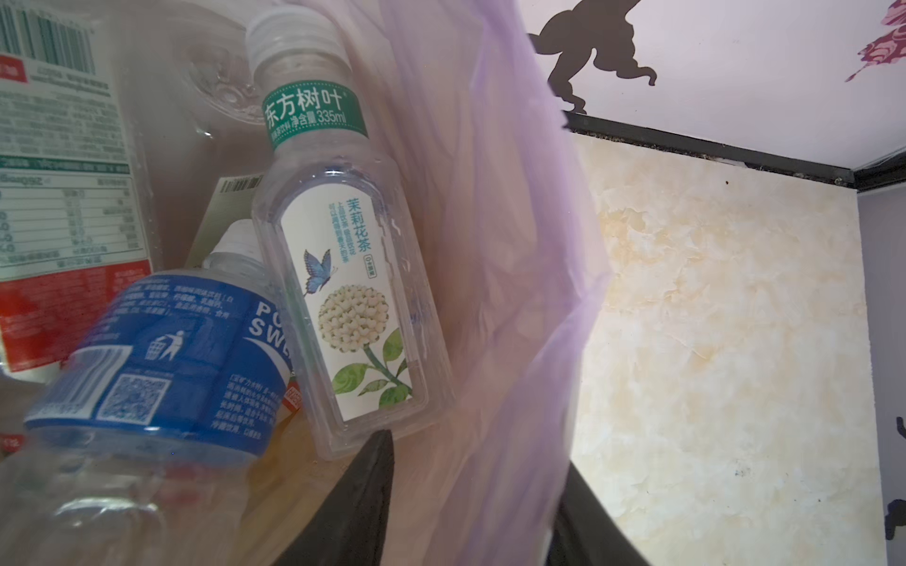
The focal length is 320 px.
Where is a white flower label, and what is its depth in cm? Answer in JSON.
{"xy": [338, 238], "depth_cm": 10.8}
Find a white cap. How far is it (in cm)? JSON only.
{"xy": [290, 28], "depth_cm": 12.9}
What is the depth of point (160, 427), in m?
0.084
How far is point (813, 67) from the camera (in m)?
0.375
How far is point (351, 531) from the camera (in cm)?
6.5
